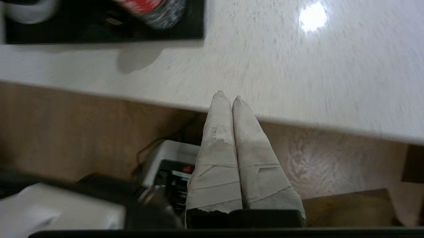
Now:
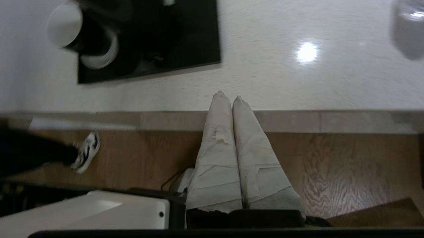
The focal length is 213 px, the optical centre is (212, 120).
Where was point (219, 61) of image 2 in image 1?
[201, 37]
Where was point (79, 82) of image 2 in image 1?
[6, 41]
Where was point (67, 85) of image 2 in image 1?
out of view
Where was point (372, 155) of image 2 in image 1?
[361, 144]
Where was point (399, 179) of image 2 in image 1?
[381, 170]
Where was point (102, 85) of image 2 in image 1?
[39, 49]
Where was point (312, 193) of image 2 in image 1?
[293, 175]
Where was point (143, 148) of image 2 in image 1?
[122, 110]
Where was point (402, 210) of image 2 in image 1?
[376, 198]
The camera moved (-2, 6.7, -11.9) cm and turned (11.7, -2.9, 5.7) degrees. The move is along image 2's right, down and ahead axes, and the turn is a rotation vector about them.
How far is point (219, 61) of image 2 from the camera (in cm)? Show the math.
Match in image 1: (201, 37)
Lens distortion: small
Corrected for the turn = (201, 37) rotated by (-11.7, 2.9, -5.7) degrees = (206, 85)
Parallax in y = 85 - 61 = 24 px
Pixels from centre = 85 - 120 = -35 px
Depth = (focal length * move down - pixels from centre * move ahead) / parallax = (213 * 6.7 - (-35) * (-11.9)) / 24 = (1427.1 - 416.5) / 24 = 1010.6 / 24 = 42.1 cm
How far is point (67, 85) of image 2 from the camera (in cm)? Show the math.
Match in image 1: out of view, so can't triangulate
Depth ≈ 53.1 cm
